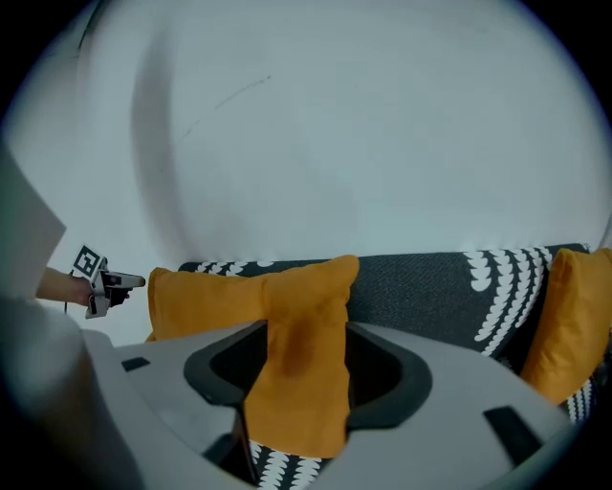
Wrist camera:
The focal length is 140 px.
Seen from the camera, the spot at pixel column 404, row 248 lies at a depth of 210 mm.
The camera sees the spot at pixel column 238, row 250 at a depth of 307 mm.
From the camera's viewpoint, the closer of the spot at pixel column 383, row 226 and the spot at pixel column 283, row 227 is the spot at pixel column 383, row 226.
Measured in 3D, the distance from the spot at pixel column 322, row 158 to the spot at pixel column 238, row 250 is 252 mm.
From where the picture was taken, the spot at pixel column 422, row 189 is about 157 mm away.
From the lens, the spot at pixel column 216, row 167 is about 213 mm away.
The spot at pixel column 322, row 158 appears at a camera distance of 173 mm.
